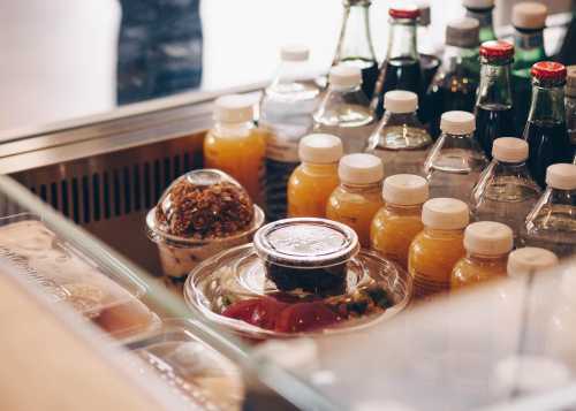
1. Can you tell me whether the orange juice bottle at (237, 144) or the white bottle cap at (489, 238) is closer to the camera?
white bottle cap
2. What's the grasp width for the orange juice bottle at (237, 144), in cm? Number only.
6.0
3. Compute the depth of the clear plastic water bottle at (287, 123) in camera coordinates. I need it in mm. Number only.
1476
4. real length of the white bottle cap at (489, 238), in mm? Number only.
37
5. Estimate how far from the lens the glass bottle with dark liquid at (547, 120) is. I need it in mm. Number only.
1277
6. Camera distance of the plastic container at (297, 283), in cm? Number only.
118.2
